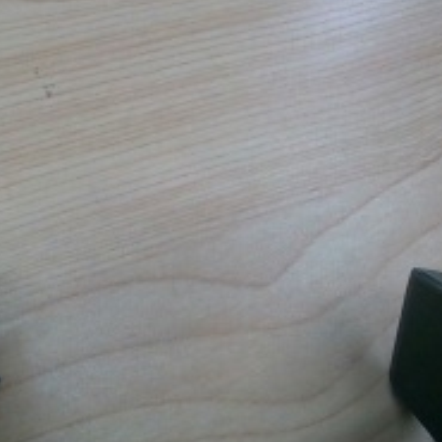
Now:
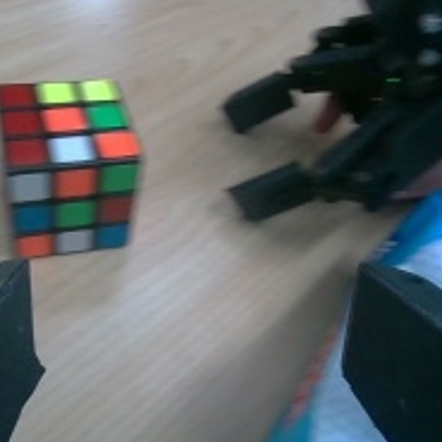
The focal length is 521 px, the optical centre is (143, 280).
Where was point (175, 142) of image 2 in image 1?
out of view
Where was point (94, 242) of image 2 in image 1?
out of view
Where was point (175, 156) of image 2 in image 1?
out of view
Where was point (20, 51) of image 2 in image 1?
out of view
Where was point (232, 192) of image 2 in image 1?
out of view
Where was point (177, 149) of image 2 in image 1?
out of view
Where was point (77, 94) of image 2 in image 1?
out of view
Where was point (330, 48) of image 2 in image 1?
out of view
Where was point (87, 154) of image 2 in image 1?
out of view
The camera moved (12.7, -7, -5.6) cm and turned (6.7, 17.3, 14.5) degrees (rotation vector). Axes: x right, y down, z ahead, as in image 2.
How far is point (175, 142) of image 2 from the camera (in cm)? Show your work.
Match in image 1: out of view, so can't triangulate
Depth ≈ 30.8 cm
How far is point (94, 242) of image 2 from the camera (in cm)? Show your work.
Match in image 1: out of view, so can't triangulate
Depth ≈ 24.7 cm
